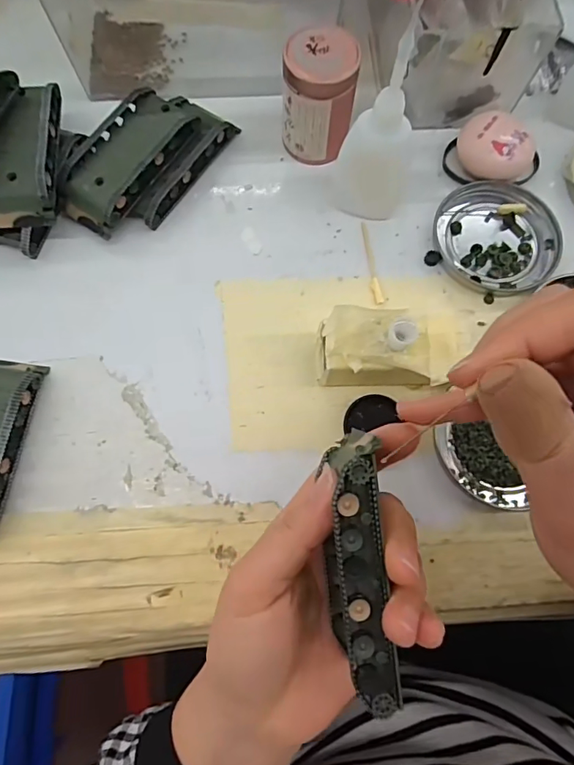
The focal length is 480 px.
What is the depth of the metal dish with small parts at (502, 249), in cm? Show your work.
Edges: (424, 257), (560, 257)
Physical size ≈ 8.8 cm
Size in the image = 560 − 424 = 136 px
Distance from the camera = focal length × physical size / size in the image = 480 × 8.8 / 136 = 31.1 cm
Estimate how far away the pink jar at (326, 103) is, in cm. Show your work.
Edges: (321, 26), (321, 165)
Physical size ≈ 8.7 cm
Size in the image = 165 − 26 = 139 px
Distance from the camera = focal length × physical size / size in the image = 480 × 8.7 / 139 = 30.0 cm
